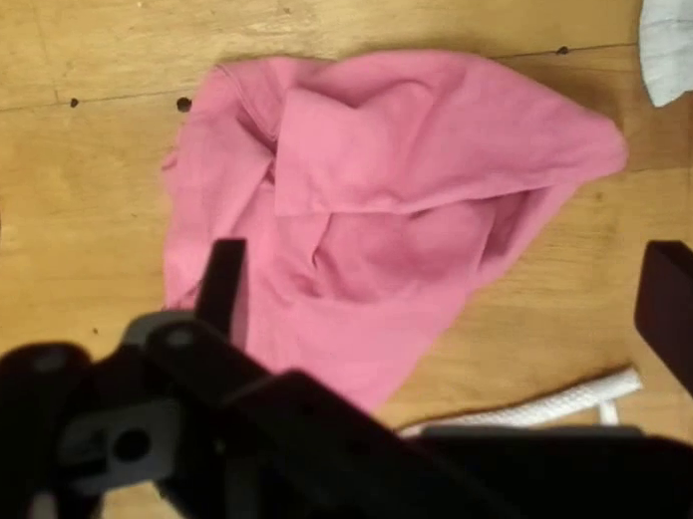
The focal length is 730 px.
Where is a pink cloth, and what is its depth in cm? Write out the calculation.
Pixel: (391, 163)
Opposite edges: (188, 117), (500, 274)
Apparent size = √((500 − 188)² + (274 − 117)²) = 349 px
True size ≈ 20.3 cm
Depth = focal length × true size ÷ apparent size = 730 × 20.3 ÷ 349 = 42.5 cm
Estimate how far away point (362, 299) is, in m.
0.423
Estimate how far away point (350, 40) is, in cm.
41.8
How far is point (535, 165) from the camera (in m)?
0.397
